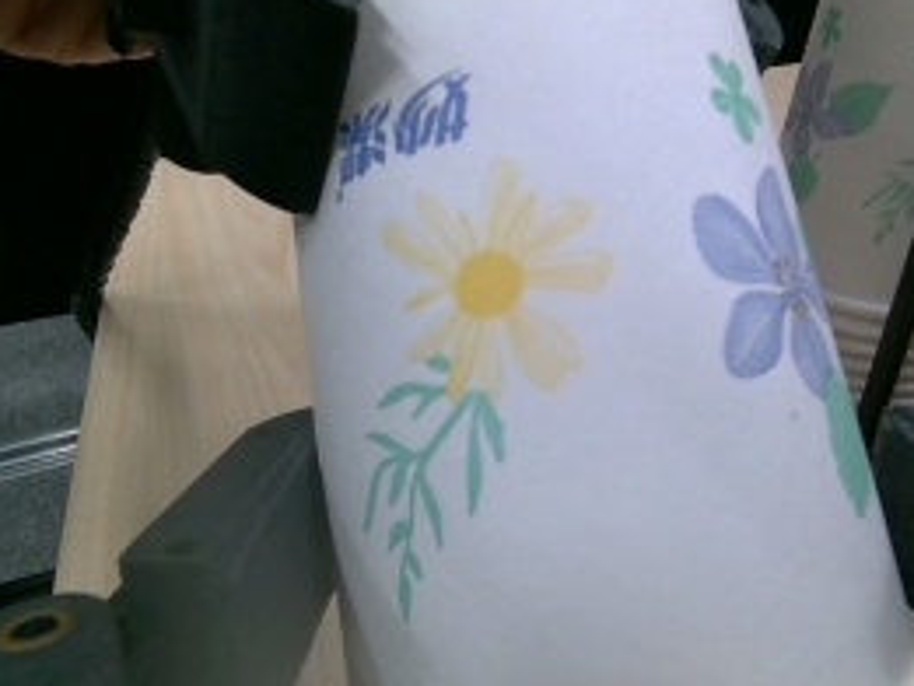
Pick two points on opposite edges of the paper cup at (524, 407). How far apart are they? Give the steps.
Actual span ≈ 4.9 cm
Edges: (317, 425), (840, 381)
Span in pixels = sqrt((840 - 317)^2 + (425 - 381)^2) = 525 px
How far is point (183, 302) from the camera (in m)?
0.302
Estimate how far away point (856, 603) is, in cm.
6.7
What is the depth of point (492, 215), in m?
0.061
